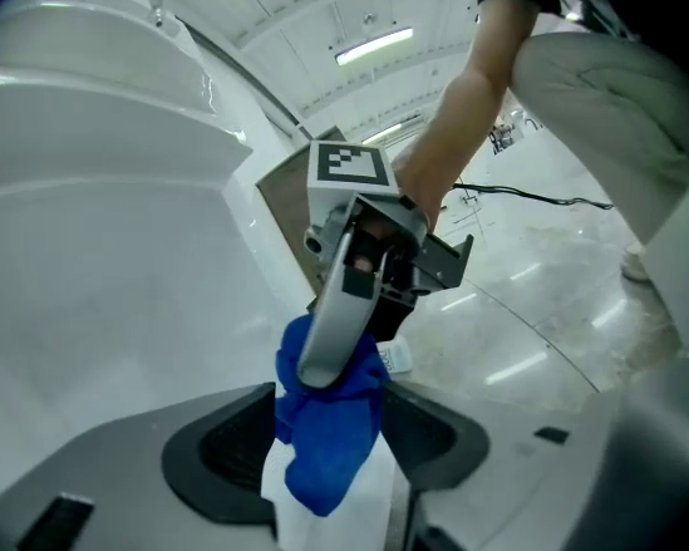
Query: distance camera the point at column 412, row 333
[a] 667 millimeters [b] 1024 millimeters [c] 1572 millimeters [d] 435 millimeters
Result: d
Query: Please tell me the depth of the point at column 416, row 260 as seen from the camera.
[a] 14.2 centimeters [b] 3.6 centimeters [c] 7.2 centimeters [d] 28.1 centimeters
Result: a
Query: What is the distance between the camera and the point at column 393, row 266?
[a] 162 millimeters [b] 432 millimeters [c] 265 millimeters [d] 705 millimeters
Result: a
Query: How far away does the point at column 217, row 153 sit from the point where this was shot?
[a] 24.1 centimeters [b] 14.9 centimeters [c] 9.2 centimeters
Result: b
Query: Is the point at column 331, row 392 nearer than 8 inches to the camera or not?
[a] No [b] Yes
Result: b
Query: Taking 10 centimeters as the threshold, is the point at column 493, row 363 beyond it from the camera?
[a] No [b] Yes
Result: b
